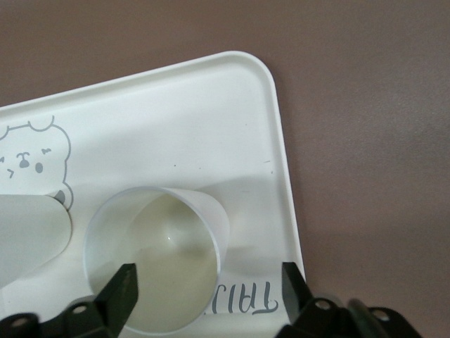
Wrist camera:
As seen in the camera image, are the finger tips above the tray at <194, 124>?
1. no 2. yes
1. no
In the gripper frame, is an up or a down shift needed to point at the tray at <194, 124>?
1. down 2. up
2. up
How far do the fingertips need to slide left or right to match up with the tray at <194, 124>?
15 mm left.
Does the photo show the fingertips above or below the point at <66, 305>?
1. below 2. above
2. above
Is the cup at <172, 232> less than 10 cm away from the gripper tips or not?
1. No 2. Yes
2. Yes
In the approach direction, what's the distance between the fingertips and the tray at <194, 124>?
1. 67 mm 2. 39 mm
1. 67 mm
